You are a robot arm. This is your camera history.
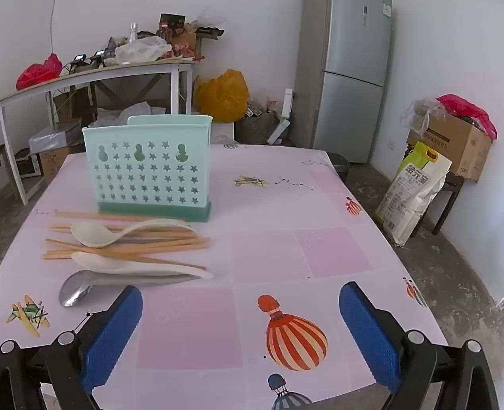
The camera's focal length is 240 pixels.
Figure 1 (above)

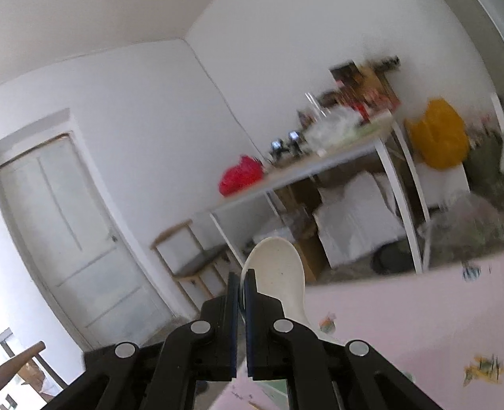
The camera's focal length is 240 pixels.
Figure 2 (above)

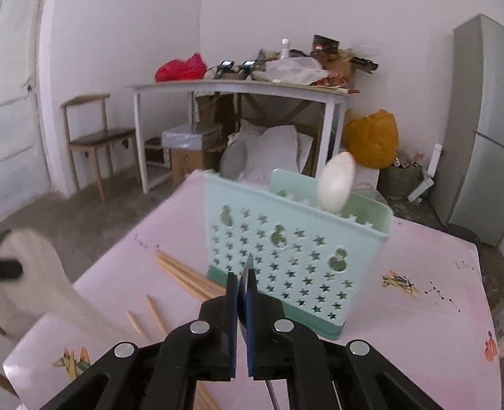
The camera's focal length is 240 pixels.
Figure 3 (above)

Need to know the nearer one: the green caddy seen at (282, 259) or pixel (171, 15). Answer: The green caddy seen at (282, 259).
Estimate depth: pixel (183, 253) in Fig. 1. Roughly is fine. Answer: 0.30 m.
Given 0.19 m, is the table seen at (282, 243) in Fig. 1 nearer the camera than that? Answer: No.
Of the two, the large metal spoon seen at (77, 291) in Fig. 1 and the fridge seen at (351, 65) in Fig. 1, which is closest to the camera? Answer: The large metal spoon.
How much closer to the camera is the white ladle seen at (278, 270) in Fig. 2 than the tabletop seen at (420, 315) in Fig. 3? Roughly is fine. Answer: 0.12 m.
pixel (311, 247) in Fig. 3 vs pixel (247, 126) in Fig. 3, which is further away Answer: Pixel (247, 126) in Fig. 3.
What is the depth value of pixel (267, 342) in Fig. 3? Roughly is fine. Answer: 0.07 m.
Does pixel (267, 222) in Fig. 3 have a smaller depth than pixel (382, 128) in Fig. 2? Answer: Yes.
